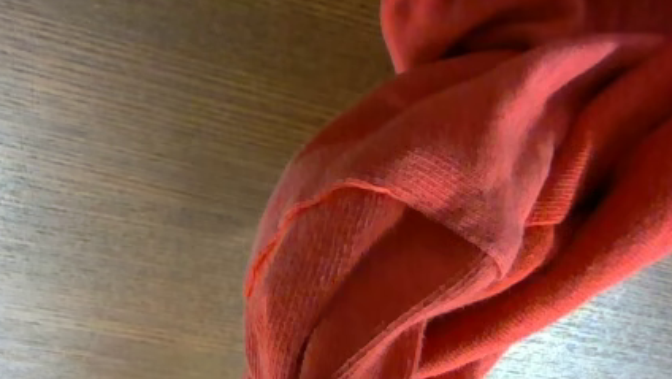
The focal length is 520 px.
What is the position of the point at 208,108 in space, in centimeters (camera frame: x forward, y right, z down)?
(15.8, -3.9, -2.5)

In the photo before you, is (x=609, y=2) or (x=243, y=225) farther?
(x=243, y=225)

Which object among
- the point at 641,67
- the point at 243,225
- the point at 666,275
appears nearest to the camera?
the point at 641,67

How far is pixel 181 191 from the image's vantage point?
171 millimetres

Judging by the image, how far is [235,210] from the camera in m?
0.176

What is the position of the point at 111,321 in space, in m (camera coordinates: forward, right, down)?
(0.197, -0.090, 0.053)

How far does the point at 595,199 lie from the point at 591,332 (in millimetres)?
110

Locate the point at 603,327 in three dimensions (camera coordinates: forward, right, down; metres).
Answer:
(0.213, 0.108, 0.056)

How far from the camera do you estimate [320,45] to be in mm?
151

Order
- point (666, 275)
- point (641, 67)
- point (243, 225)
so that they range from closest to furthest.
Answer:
point (641, 67)
point (243, 225)
point (666, 275)

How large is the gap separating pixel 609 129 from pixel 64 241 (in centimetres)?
17.4

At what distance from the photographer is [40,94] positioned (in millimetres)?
152

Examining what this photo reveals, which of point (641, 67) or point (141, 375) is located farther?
point (141, 375)

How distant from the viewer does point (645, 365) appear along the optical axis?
22.5 cm

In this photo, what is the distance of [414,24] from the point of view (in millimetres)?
142

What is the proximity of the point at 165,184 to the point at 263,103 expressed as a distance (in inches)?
1.74

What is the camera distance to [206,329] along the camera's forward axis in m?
0.202

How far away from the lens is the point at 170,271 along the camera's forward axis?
187 millimetres

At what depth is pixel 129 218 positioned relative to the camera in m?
0.175

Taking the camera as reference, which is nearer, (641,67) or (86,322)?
(641,67)

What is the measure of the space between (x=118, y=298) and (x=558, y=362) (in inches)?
7.28

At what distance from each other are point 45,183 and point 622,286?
8.43 inches
